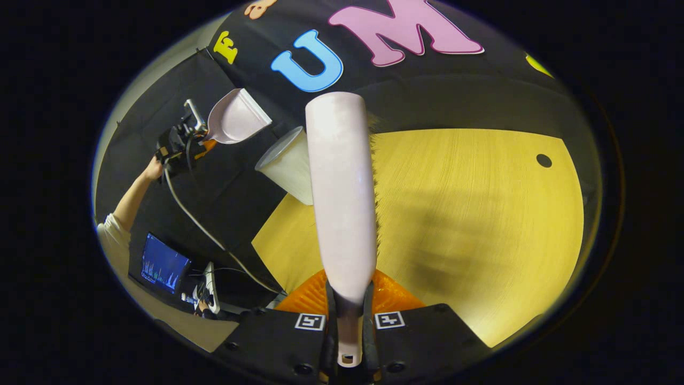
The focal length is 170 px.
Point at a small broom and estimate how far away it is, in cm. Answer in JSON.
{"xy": [342, 192], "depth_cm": 9.1}
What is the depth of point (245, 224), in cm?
105.8
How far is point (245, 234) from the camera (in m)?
1.071
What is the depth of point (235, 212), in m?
0.999
